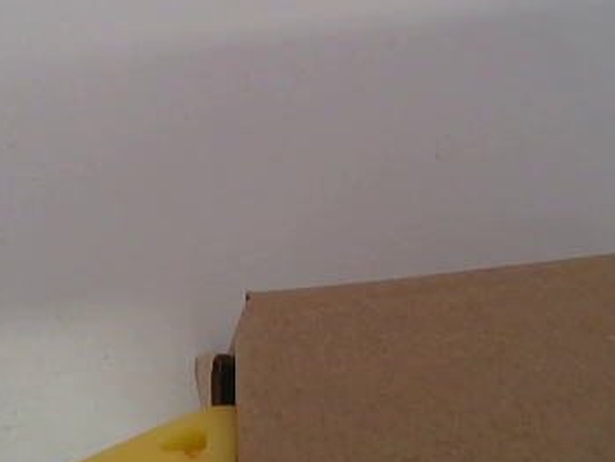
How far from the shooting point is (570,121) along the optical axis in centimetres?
21.5

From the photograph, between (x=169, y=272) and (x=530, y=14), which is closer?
(x=169, y=272)

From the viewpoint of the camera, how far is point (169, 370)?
0.611 ft

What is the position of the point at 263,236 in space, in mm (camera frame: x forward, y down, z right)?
(196, 1, -13)

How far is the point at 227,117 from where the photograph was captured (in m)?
0.20

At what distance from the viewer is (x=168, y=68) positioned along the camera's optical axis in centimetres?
19.8

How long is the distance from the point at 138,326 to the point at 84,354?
16 mm

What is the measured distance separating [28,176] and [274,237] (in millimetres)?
72

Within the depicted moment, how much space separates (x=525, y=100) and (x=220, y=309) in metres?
0.11

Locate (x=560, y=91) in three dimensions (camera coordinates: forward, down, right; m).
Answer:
(0.216, -0.043, 0.077)

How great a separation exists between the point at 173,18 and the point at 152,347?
0.319 feet

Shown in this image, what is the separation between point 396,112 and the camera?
0.21m

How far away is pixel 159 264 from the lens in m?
0.19

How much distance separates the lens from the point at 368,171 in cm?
20.3

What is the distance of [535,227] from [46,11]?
0.16m

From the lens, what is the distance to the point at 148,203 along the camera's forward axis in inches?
7.55

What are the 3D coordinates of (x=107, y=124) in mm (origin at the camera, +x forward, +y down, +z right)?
(193, -31, -58)

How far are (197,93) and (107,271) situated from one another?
0.06 meters

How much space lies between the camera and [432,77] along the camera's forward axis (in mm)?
210

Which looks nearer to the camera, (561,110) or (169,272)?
(169,272)
